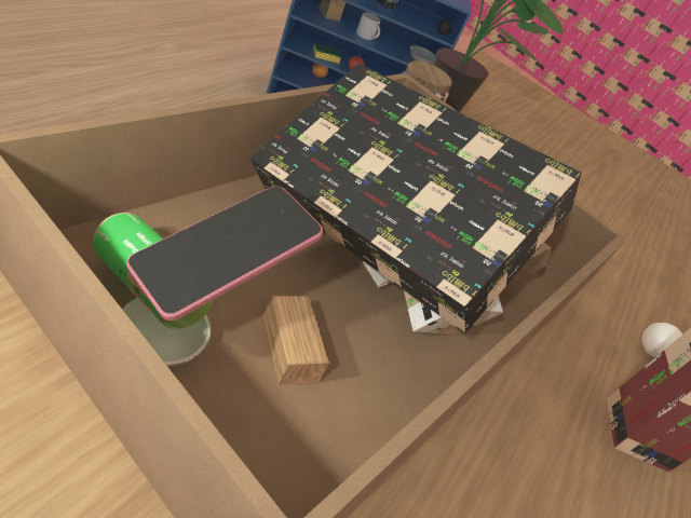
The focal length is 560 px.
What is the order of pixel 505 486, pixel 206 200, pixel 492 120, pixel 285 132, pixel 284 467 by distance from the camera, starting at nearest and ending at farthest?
pixel 284 467, pixel 505 486, pixel 285 132, pixel 206 200, pixel 492 120

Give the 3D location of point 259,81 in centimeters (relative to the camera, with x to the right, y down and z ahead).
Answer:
(-38.9, -80.4, 252.7)

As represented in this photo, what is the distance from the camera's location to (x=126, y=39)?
2385mm

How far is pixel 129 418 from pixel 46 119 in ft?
5.747

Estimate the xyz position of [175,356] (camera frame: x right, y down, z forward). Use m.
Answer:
(-0.152, 0.088, 0.500)

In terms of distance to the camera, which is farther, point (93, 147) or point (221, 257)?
point (93, 147)

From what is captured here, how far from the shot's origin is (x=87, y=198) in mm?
561

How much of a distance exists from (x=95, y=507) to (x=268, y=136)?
0.457 meters

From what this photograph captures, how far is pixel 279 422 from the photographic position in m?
0.495

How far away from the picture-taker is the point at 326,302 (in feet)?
2.031

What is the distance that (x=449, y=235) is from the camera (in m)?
0.520

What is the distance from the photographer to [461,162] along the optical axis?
56.1cm

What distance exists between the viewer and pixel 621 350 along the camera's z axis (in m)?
0.750

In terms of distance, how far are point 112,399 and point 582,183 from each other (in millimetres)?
959

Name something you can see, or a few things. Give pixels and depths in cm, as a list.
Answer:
- block [295, 340]: 52.1 cm
- box [419, 190]: 55.3 cm
- phone [222, 251]: 46.3 cm
- ball [659, 338]: 73.5 cm

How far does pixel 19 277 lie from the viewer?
1.564 ft

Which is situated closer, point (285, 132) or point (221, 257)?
point (221, 257)

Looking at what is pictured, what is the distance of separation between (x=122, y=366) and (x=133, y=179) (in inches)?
10.48
